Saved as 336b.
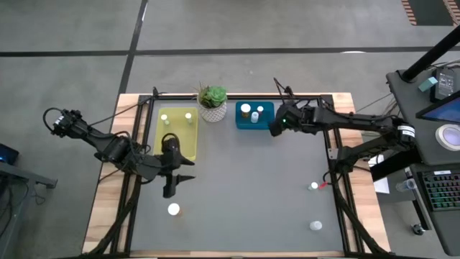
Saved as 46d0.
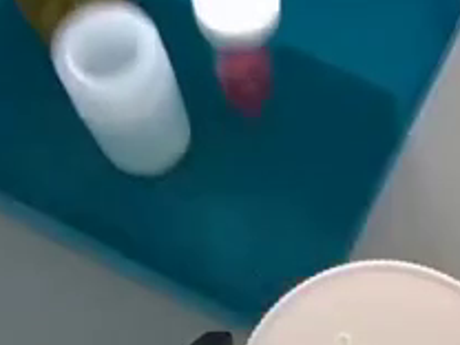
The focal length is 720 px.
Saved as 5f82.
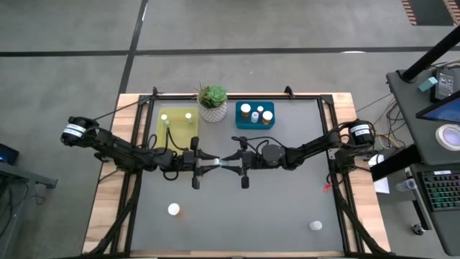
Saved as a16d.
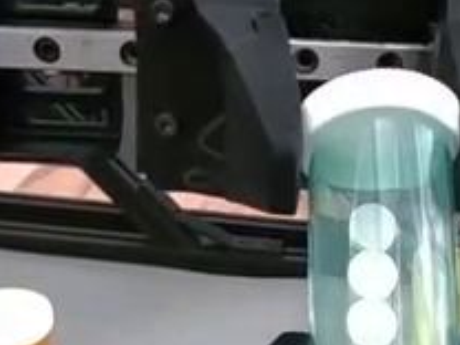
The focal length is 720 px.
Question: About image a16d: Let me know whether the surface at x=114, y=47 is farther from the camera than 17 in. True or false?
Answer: False.

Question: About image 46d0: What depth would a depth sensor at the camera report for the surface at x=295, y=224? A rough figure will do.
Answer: About 10 in.

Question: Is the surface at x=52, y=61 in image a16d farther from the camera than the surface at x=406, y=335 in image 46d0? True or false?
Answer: True.

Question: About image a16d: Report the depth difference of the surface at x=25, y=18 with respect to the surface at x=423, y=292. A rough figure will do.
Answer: About 4 in.

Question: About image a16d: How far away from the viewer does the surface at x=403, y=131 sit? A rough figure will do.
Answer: About 4 in.

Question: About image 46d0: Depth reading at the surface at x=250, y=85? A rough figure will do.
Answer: About 10 in.

